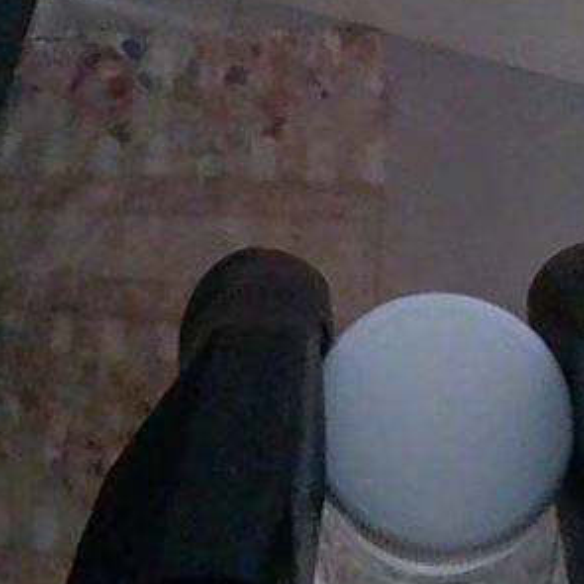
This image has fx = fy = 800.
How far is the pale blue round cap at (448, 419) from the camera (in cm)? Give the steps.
Physical size ≈ 2.6 cm
Endpoints: (448, 293), (448, 553)
Size in the image = 553 - 293 = 260 px
Depth = focal length * physical size / size in the image = 800 * 2.6 / 260 = 8.0 cm
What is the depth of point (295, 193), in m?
0.694
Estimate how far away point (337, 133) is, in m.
0.692
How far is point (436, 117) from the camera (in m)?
0.675
